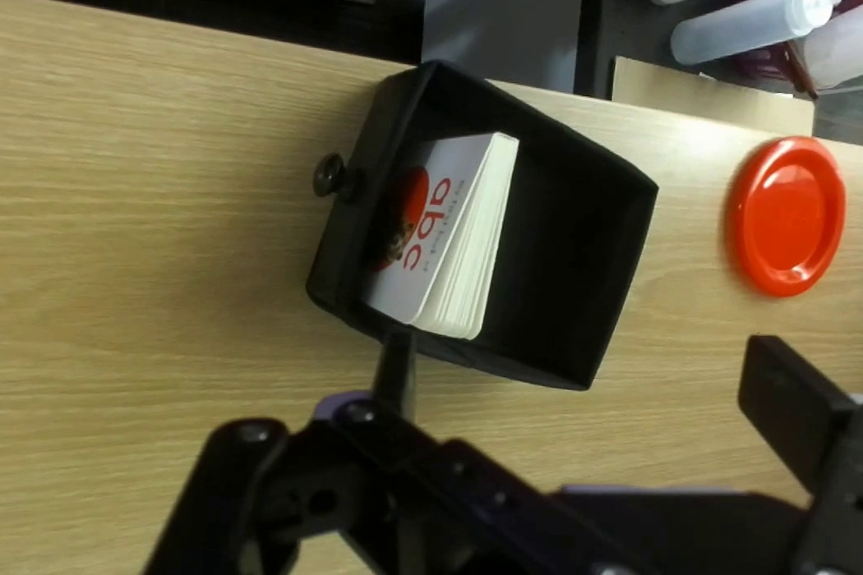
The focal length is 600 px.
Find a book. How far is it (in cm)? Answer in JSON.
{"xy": [449, 239], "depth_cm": 25.9}
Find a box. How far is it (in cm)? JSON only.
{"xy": [577, 254], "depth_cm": 40.6}
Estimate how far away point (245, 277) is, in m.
0.324
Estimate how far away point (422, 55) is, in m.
1.152
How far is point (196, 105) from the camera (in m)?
0.303
